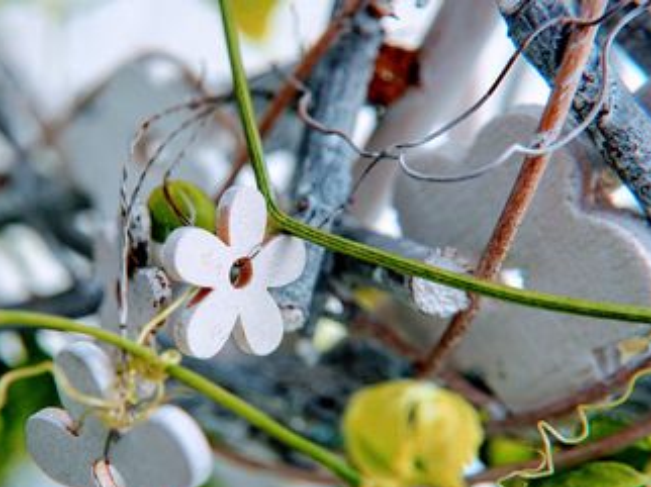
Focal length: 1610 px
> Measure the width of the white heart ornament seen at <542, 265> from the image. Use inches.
Around 2.1in across.
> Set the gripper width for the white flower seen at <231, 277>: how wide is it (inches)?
0.9in wide.
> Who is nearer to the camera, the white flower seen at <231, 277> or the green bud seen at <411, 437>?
It looks like the green bud is nearer.
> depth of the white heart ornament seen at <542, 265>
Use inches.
Estimated at 12.6in.
